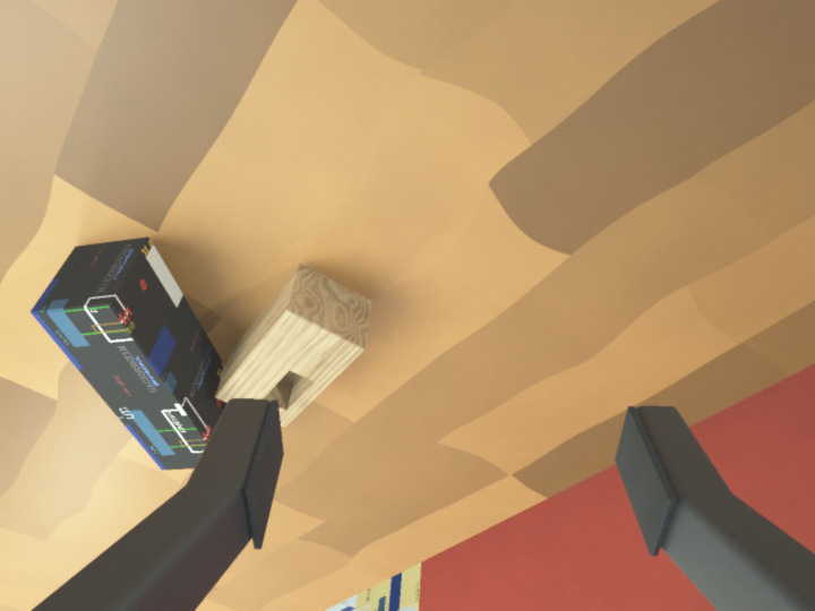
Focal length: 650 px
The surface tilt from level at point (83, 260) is 90 degrees.
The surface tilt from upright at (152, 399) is 90 degrees.
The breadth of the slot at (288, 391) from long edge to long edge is 1.2 cm.
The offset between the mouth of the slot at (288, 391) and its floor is 1.4 cm.
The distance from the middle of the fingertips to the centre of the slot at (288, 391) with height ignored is 13.1 cm.
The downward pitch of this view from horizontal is 46 degrees.
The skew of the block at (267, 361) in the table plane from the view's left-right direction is 55 degrees.
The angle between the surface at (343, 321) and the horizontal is 90 degrees.
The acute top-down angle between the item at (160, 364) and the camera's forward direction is 15 degrees.
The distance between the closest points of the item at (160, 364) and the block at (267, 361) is 0.6 cm.
